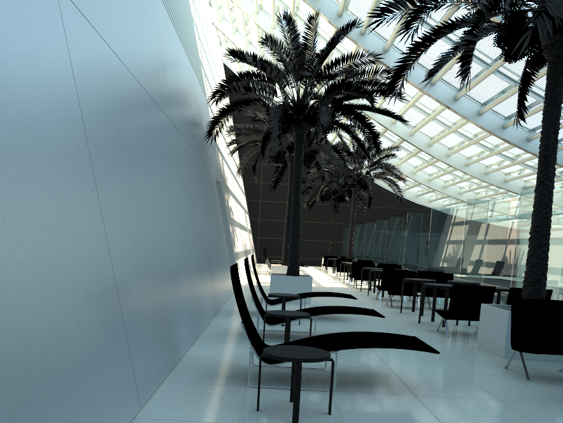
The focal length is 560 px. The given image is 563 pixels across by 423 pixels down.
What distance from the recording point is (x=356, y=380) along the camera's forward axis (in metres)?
5.65

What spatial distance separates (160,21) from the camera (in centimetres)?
1012

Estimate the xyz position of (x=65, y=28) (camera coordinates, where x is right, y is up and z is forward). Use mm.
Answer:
(-1619, 1344, 4441)

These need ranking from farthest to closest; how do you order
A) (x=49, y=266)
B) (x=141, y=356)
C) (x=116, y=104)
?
1. (x=116, y=104)
2. (x=141, y=356)
3. (x=49, y=266)

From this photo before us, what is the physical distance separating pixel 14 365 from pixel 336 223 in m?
36.4

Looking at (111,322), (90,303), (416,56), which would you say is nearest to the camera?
(90,303)

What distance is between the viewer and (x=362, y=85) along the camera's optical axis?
1342cm

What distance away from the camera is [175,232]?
7.51 metres

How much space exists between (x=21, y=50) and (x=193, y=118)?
945 centimetres

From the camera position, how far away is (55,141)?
366 cm

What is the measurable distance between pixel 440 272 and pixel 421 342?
969 centimetres

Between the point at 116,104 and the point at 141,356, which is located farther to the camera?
the point at 116,104

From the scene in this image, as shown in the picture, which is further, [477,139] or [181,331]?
[477,139]

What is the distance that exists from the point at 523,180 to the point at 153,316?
24.4 m

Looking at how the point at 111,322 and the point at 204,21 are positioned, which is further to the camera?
the point at 204,21

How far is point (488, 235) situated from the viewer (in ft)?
42.6

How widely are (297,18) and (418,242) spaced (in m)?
10.2

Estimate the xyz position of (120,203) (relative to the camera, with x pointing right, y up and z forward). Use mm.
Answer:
(-1419, 63, 4937)

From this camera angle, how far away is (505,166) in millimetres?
23805

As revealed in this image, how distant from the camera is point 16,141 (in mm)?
3055

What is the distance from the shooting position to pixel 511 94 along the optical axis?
17365 mm

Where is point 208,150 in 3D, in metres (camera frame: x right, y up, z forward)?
(-1.94, 1.58, 15.19)

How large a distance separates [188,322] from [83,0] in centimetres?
380
